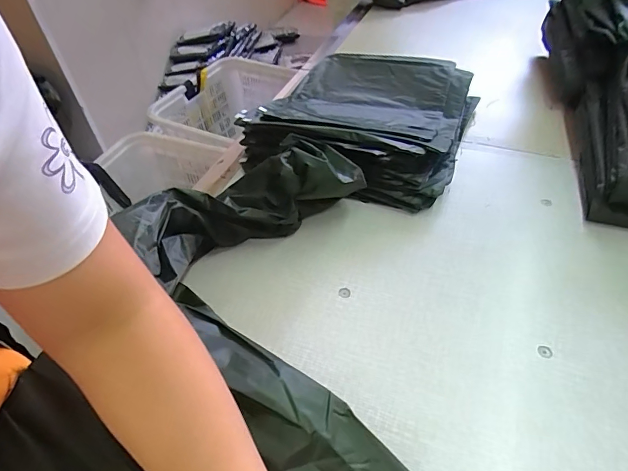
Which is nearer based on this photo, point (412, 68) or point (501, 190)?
point (501, 190)

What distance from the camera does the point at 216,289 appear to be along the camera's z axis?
497mm

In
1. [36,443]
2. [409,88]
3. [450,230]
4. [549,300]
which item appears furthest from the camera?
[409,88]

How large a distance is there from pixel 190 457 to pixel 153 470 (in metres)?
0.033

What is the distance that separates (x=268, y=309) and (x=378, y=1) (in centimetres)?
96.5

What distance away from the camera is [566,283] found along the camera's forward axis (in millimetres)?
489

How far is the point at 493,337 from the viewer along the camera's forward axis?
44.1cm

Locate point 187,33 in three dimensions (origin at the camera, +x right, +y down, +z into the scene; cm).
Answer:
(-63.0, -100.8, 202.9)

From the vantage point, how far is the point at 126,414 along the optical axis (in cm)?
25.4

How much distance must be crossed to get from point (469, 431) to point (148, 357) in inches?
11.54

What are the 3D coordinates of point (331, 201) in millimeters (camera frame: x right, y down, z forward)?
(23, -46, 557)

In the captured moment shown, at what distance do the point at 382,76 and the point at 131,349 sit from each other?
0.678 m

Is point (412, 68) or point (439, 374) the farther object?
point (412, 68)

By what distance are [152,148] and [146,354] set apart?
1.412 m

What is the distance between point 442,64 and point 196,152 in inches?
38.00

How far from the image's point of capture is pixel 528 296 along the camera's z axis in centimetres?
47.4

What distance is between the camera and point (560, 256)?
20.17 inches

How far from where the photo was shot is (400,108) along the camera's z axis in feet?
2.356

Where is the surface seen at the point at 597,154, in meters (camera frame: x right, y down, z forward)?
(0.411, -0.118, 0.589)

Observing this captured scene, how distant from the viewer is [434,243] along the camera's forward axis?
53.6cm

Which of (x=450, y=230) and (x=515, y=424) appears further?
(x=450, y=230)

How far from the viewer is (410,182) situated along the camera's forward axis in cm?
56.3

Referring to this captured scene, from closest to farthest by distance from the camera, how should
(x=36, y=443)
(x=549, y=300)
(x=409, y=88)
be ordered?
1. (x=36, y=443)
2. (x=549, y=300)
3. (x=409, y=88)
